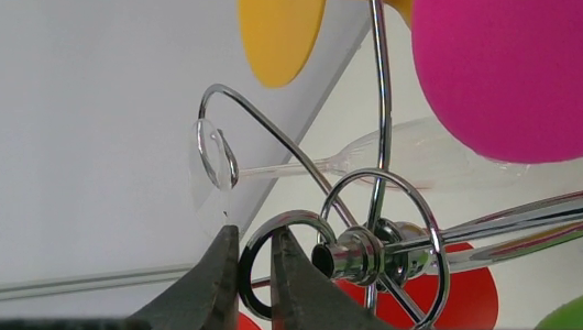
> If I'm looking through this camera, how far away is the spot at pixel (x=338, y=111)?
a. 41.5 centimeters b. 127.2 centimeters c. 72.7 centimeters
c
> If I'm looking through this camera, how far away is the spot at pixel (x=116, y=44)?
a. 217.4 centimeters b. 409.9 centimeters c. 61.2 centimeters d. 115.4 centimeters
c
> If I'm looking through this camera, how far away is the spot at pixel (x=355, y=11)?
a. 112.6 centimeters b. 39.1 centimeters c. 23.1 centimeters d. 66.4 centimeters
d
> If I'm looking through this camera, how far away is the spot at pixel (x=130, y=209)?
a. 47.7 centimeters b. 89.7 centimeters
b
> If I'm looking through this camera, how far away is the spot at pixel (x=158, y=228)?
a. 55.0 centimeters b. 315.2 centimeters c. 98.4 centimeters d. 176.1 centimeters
c
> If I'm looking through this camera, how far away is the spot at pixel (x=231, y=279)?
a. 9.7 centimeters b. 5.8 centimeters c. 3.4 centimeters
a
